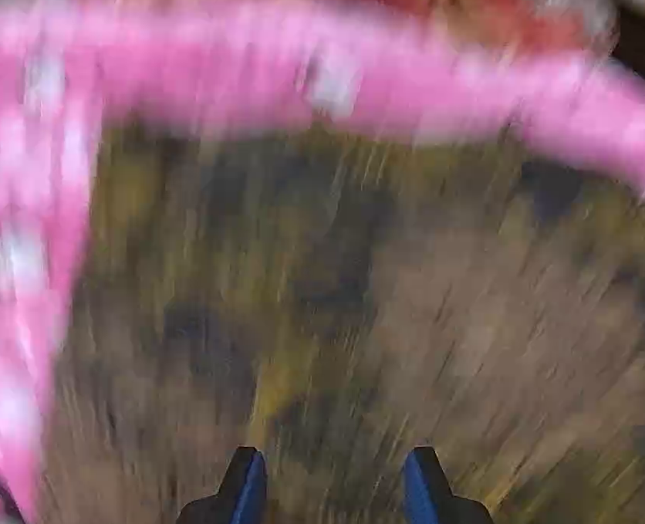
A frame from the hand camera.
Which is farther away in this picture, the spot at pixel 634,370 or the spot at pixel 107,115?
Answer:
The spot at pixel 107,115
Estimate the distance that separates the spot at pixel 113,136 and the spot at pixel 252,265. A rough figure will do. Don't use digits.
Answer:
Thirteen centimetres
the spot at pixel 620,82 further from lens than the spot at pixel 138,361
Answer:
Yes
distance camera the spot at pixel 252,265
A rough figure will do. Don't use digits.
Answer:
Twenty centimetres
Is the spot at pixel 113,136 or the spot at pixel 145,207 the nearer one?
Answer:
The spot at pixel 145,207
